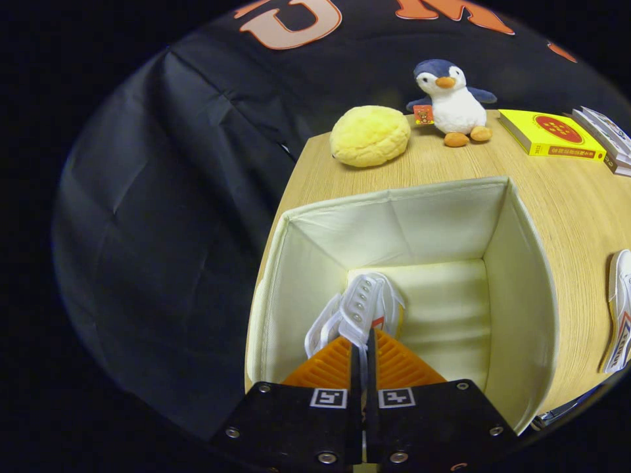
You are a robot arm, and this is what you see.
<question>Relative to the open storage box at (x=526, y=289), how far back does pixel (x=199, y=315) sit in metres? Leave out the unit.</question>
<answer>0.498</answer>
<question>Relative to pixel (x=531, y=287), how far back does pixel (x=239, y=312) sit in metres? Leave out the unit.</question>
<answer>0.620</answer>
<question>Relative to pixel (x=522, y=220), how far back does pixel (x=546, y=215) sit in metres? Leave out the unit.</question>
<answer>0.086</answer>
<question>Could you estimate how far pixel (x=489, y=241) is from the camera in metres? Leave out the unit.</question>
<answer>0.166</answer>
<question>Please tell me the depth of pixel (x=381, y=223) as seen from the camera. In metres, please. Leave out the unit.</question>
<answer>0.175</answer>
